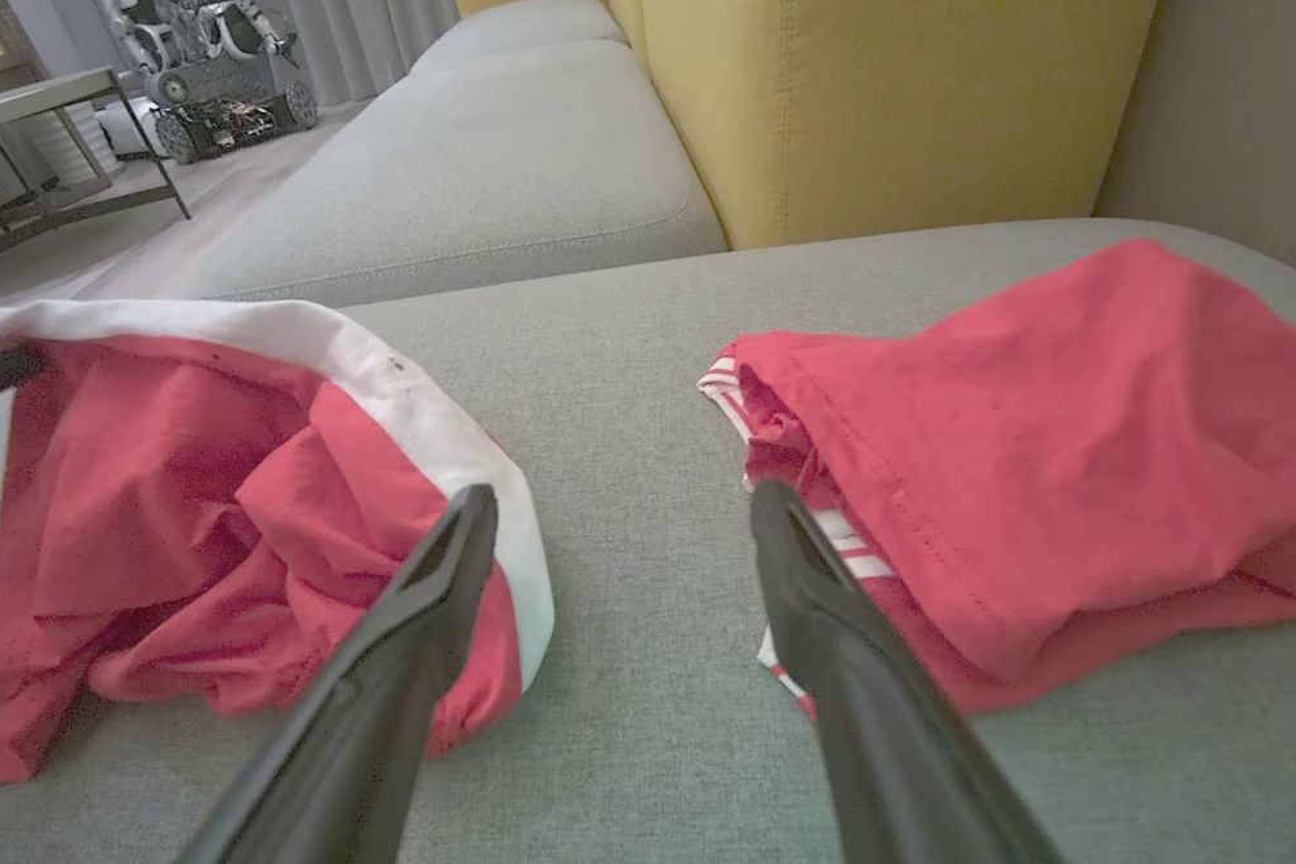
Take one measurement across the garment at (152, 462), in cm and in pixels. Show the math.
Physical span ≈ 13.0 cm
Endpoints: (140, 301), (171, 697)
Span in the image = sqrt((171 - 140)^2 + (697 - 301)^2) = 397 px
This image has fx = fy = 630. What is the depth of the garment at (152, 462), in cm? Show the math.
Distance from the camera = focal length * physical span / span in the image = 630 * 13.0 / 397 = 20.6 cm
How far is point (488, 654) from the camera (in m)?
0.179
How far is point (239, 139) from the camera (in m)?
2.859
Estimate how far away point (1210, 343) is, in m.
0.197
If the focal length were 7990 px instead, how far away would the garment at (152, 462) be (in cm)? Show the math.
Distance from the camera = focal length * physical span / span in the image = 7990 * 13.0 / 397 = 261.6 cm
